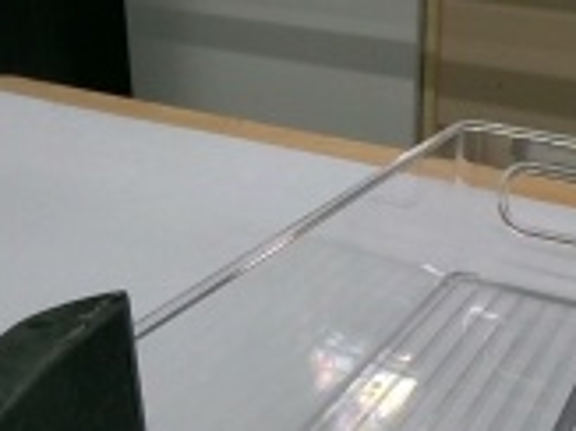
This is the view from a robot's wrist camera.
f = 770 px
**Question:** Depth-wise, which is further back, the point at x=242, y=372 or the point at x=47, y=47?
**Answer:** The point at x=47, y=47.

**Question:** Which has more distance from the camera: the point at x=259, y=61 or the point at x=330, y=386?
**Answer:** The point at x=259, y=61.

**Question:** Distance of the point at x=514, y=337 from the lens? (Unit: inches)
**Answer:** 11.7 inches.

